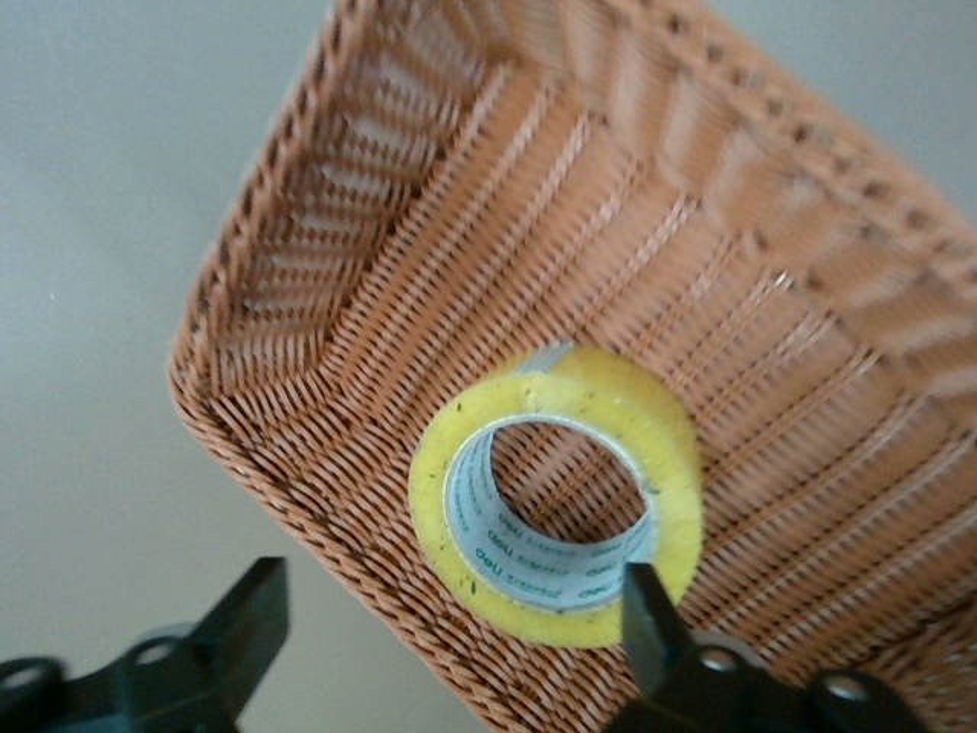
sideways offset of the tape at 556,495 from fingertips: Right 1.6 inches
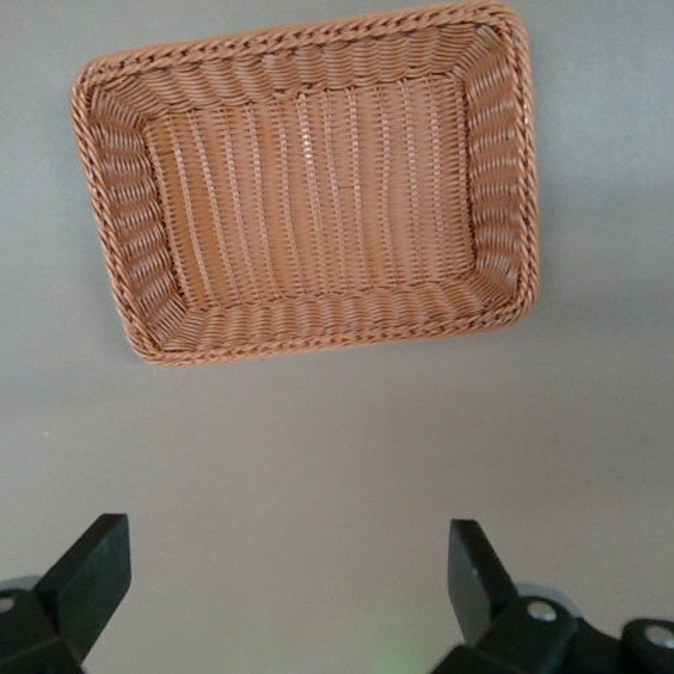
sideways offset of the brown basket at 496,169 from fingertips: Right 5.9 inches
